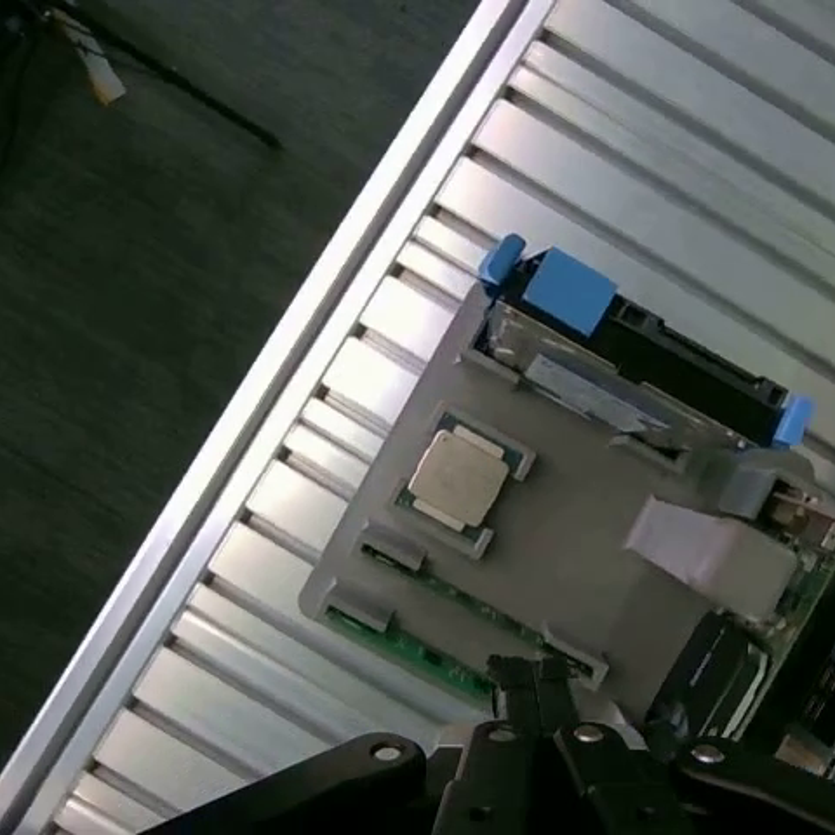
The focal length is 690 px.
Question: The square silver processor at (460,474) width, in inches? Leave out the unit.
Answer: 2

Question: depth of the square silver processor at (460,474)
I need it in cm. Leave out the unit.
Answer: 36

